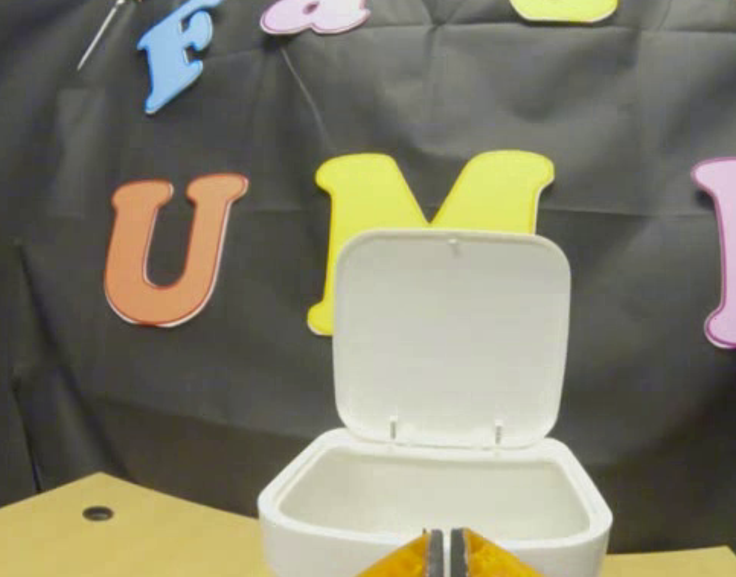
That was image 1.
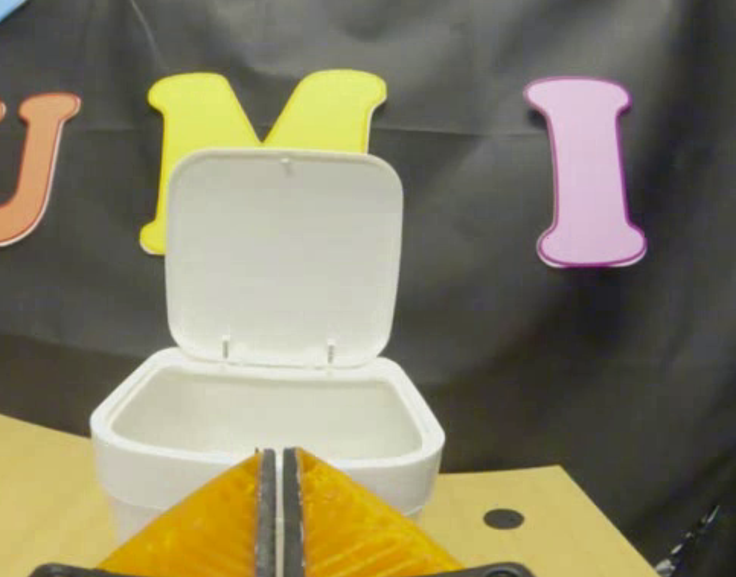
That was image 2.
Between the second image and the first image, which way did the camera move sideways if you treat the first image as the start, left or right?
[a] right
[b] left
[a]
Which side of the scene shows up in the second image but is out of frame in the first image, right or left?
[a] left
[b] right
[b]
